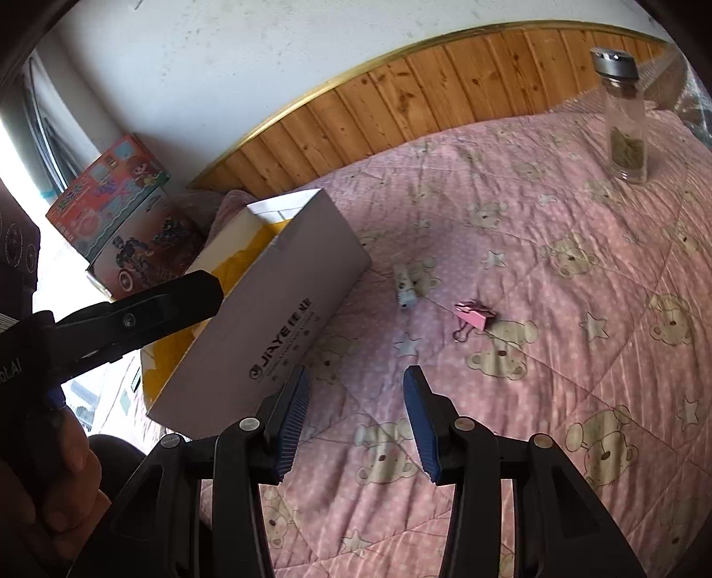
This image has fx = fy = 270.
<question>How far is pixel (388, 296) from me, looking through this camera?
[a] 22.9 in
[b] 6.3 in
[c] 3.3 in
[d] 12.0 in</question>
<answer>d</answer>
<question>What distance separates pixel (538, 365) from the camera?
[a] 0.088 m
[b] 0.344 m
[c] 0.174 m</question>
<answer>c</answer>
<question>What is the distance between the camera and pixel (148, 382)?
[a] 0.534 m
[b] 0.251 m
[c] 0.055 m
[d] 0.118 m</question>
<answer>b</answer>
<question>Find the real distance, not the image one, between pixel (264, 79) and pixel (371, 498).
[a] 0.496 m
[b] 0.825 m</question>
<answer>b</answer>
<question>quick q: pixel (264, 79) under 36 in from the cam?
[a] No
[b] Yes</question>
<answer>b</answer>
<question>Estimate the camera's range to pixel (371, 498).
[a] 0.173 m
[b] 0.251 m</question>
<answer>a</answer>
